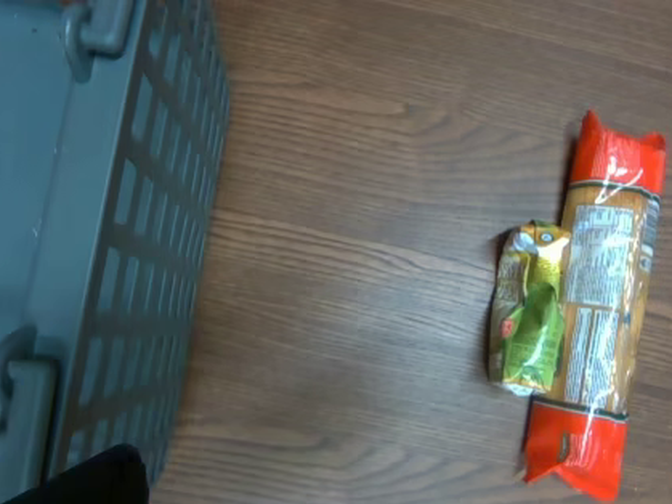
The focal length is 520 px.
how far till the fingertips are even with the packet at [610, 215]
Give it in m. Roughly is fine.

0.33 m

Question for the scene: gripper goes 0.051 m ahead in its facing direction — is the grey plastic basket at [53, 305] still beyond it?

yes

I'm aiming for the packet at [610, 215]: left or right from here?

right

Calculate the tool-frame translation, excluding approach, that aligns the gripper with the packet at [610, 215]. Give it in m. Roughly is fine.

0.16 m right / 0.06 m down

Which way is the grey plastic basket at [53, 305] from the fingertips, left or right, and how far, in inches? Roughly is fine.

5 in left

